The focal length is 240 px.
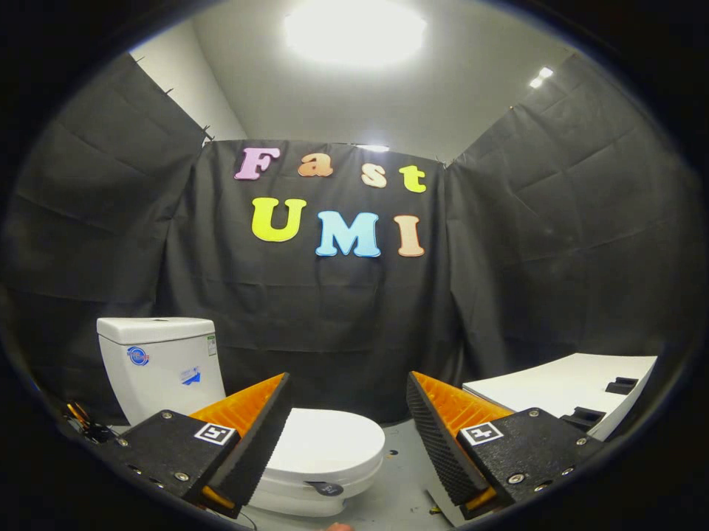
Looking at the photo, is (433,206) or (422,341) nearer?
(422,341)

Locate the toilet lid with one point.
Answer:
[327, 440]

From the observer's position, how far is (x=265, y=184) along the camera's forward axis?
56.29 inches

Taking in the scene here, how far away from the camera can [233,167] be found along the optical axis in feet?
4.700

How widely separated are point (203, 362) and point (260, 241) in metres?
0.903

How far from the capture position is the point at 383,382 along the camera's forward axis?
111.7 centimetres

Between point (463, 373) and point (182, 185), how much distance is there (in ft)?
7.110

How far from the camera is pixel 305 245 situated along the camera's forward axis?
1.319 meters

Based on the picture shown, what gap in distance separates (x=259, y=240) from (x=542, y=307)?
4.683ft

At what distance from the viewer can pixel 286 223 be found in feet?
4.444

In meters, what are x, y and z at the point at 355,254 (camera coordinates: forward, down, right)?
(1.348, -0.069, 0.006)

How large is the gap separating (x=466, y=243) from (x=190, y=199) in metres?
1.726

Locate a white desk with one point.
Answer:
(563, 383)

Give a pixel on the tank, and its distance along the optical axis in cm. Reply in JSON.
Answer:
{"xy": [161, 361], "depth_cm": 34.7}

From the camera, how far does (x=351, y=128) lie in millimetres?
2836

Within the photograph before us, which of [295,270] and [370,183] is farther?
[370,183]

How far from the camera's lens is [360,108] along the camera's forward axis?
8.178ft

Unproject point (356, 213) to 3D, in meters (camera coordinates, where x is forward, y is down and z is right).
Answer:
(1.455, -0.367, 0.011)

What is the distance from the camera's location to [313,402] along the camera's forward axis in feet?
3.325

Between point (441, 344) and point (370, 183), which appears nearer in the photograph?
point (441, 344)
